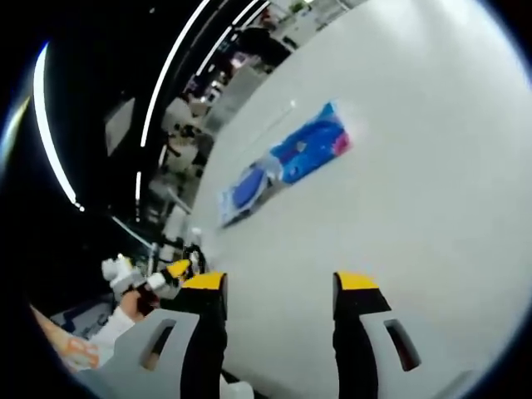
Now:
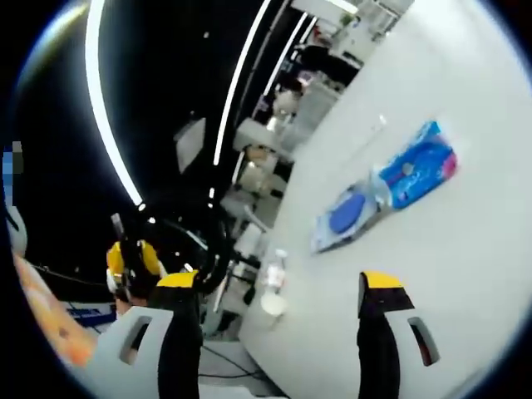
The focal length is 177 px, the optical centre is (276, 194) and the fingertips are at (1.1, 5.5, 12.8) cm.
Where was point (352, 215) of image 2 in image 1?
[251, 190]
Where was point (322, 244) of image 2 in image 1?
[225, 219]
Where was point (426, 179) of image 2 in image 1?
[316, 156]
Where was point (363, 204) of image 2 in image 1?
[261, 180]
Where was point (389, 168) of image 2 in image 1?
[280, 145]
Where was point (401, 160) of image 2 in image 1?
[293, 137]
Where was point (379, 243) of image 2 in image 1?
[271, 216]
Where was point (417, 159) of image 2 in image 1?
[310, 137]
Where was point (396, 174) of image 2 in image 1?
[287, 151]
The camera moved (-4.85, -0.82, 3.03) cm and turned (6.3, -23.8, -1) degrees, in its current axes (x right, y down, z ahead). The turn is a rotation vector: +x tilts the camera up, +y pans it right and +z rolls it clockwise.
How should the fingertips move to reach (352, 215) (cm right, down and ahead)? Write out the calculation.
In image 1: (251, 190)
Lens distortion: too large to triangulate
Depth: about 30.8 cm
Right of the camera: about 14.4 cm
Down from the camera: about 3.9 cm
Offset = (right, down, depth) - fingertips = (14.4, 3.9, 30.8) - (1.1, 5.5, 12.8) = (13.3, -1.6, 18.0) cm
Between the fingers? no
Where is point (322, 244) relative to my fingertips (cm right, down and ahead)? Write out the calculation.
In image 1: (225, 219)
Lens distortion: too large to triangulate
Depth: about 36.9 cm
Right of the camera: about 10.1 cm
Down from the camera: about 11.0 cm
Offset = (right, down, depth) - fingertips = (10.1, 11.0, 36.9) - (1.1, 5.5, 12.8) = (9.0, 5.5, 24.1) cm
Between the fingers? no
